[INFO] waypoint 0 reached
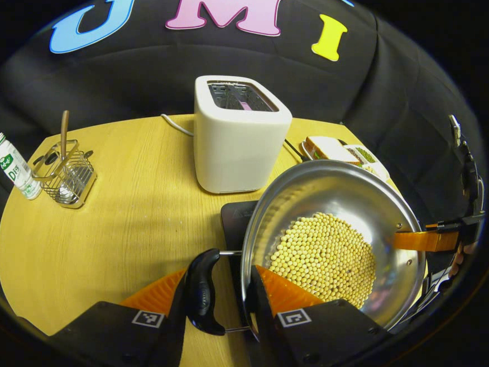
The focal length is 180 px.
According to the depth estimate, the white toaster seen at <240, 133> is 19.5 cm from the camera.
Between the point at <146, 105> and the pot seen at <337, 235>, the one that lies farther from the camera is the point at <146, 105>.
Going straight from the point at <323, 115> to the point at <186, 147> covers 63.4 cm.
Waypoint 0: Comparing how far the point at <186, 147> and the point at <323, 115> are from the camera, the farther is the point at <323, 115>.
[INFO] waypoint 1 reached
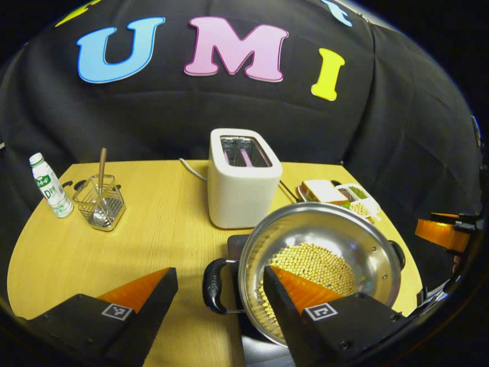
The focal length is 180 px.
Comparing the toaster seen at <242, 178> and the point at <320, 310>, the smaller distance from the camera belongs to the point at <320, 310>.
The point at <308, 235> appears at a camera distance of 28.4 cm.
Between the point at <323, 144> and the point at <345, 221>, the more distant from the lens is the point at <323, 144>.
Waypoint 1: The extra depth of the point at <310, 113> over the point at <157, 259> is 37.3 cm.
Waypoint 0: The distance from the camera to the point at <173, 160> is 34.0 cm.
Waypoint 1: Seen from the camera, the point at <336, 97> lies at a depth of 61.9 cm.
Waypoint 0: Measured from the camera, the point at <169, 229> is 24.4 cm away.
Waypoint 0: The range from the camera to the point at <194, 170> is 32.9 cm.
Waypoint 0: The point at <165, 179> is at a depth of 30.4 cm.
